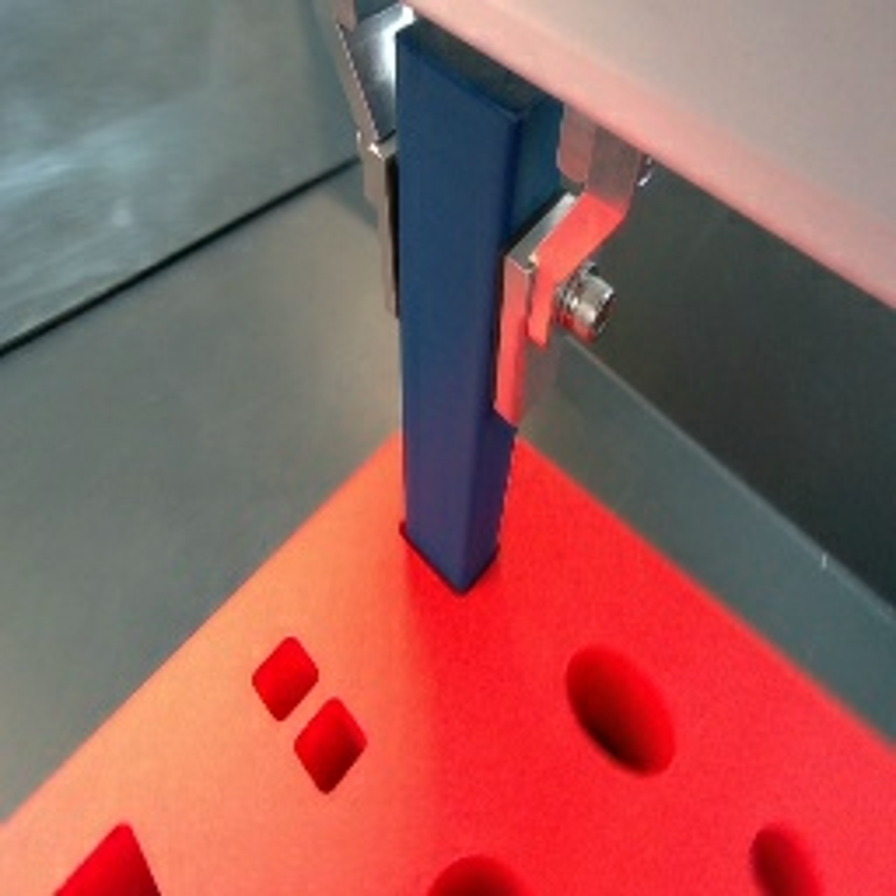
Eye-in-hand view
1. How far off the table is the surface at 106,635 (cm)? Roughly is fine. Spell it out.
zero centimetres
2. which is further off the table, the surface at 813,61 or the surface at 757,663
the surface at 813,61
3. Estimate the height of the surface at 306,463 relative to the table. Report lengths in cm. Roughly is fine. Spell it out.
zero centimetres
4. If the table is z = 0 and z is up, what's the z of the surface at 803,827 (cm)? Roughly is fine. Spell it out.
five centimetres
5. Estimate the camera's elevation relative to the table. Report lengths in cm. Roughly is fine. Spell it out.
twenty-two centimetres
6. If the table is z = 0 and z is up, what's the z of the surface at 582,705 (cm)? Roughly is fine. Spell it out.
three centimetres
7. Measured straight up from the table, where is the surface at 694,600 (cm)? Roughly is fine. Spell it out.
five centimetres
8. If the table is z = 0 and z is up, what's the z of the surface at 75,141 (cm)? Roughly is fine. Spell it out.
six centimetres
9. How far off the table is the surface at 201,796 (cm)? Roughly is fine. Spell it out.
five centimetres
